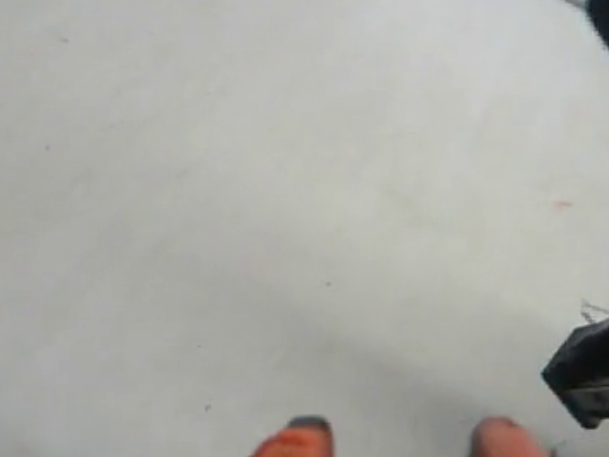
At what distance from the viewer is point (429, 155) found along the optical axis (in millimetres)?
499

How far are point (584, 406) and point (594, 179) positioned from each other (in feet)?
0.95

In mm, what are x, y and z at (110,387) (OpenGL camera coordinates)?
(-78, -65, -354)

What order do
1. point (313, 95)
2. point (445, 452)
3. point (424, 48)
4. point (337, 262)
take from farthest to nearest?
1. point (424, 48)
2. point (313, 95)
3. point (337, 262)
4. point (445, 452)

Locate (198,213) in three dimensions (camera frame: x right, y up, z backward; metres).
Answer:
(-0.051, 0.007, -0.422)

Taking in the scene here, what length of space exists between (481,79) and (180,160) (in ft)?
0.75

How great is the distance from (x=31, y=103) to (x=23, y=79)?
16mm

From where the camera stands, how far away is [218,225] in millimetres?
421

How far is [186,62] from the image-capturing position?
1.592 ft

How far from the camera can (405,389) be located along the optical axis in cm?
39.3

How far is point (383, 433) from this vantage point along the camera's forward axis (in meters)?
0.38

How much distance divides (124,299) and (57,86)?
0.13 metres

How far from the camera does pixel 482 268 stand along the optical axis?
454mm

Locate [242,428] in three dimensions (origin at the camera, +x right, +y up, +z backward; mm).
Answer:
(-26, -84, -359)

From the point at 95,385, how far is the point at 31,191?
10.2 centimetres

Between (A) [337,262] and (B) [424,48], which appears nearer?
(A) [337,262]

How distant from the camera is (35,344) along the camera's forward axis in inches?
14.05

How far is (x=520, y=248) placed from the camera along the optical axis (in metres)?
0.47

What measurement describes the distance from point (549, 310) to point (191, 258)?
193 mm

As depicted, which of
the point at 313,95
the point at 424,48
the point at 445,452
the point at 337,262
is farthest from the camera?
the point at 424,48

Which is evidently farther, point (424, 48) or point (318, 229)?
point (424, 48)

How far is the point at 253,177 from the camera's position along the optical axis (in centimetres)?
44.6

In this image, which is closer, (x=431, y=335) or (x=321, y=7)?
(x=431, y=335)
